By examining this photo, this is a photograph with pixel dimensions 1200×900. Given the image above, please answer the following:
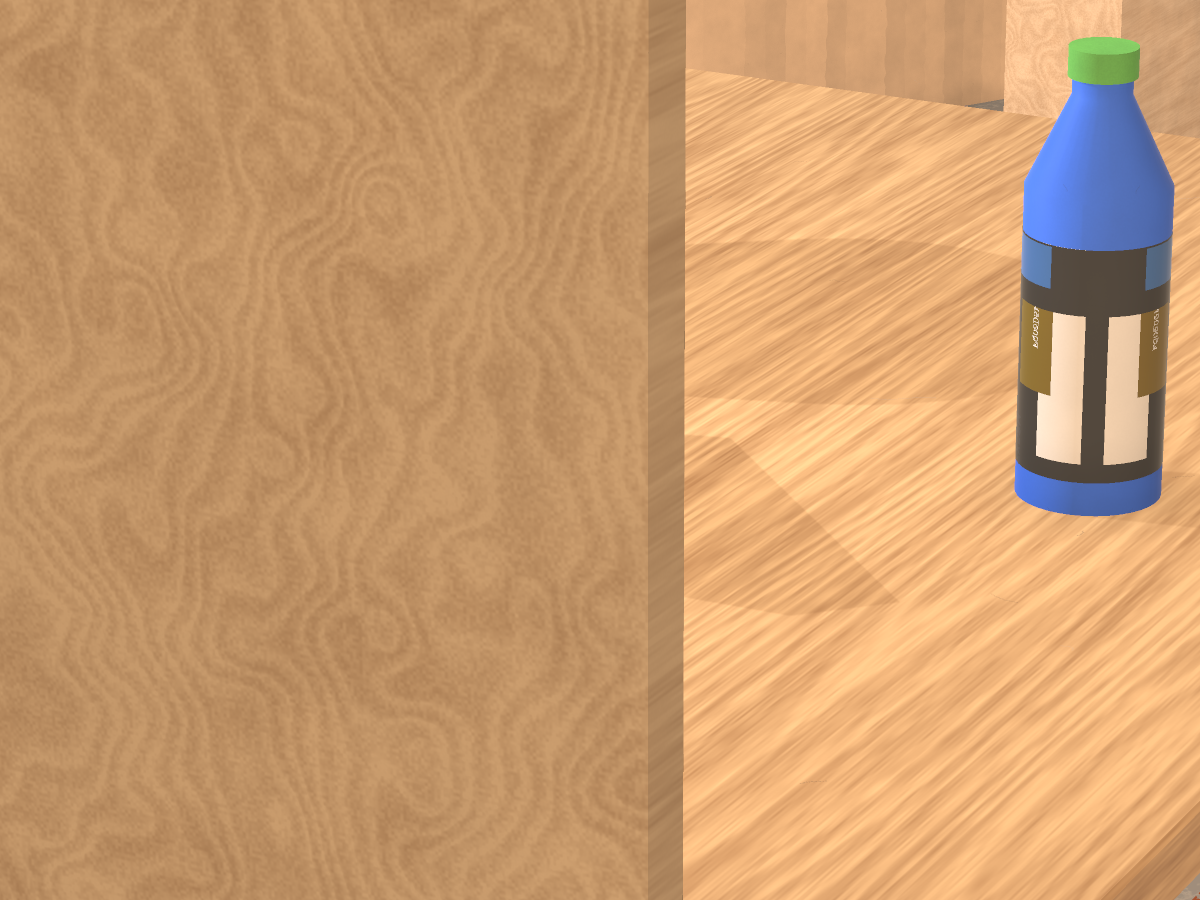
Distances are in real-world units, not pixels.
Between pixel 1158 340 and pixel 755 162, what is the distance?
563 mm

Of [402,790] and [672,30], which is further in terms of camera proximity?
[402,790]

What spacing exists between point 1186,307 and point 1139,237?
318 millimetres

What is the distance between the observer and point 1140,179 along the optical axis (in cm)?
180.5

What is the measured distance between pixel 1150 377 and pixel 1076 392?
3.3cm

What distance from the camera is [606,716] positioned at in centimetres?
113.2

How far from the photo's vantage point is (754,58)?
216.40 inches

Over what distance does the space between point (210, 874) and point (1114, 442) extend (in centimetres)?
71.5

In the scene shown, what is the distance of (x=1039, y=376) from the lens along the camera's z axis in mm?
1839

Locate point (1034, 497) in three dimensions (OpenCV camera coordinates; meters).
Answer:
(0.188, 0.021, 1.858)

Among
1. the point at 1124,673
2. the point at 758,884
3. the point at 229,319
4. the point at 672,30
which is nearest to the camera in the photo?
the point at 672,30

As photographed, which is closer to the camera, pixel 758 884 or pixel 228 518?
pixel 228 518

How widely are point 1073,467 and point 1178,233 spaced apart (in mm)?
425

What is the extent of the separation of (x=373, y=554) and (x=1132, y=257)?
2.378 feet

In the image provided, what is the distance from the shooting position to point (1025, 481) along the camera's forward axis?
1.862m

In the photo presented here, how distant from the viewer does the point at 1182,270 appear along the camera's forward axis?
2.177 m

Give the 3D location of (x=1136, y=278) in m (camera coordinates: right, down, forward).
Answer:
(0.227, -0.072, 1.814)

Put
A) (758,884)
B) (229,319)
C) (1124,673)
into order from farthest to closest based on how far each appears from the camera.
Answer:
(1124,673) → (758,884) → (229,319)

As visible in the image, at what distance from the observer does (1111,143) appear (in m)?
1.803

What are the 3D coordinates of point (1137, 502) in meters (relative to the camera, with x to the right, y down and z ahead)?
(0.232, 0.023, 1.852)

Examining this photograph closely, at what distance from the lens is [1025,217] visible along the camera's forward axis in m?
1.830

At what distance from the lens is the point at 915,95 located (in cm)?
565.1

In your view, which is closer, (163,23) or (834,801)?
(163,23)
